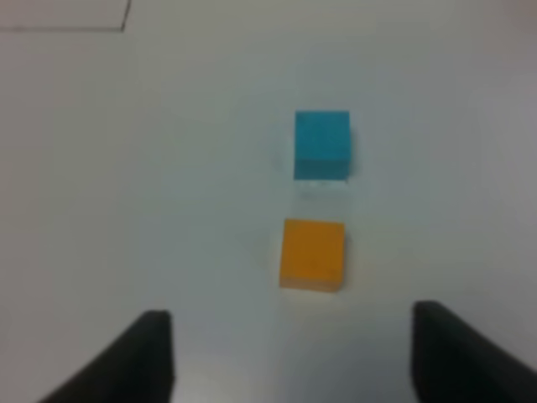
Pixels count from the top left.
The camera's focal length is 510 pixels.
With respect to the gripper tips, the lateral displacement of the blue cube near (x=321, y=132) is 4.2 cm to the right.
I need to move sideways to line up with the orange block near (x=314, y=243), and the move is 3.2 cm to the right.
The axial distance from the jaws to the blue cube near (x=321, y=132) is 25.6 cm.
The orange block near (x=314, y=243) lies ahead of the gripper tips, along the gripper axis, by 19.6 cm.
